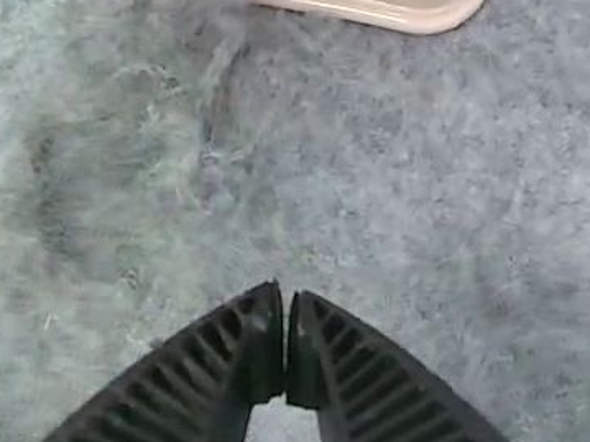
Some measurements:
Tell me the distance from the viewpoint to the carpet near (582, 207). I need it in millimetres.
178

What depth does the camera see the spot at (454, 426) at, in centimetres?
9.7

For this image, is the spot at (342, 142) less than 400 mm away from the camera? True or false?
True

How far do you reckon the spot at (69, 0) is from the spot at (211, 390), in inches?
6.1

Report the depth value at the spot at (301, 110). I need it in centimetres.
19.8

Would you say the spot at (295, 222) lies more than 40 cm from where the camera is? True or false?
False

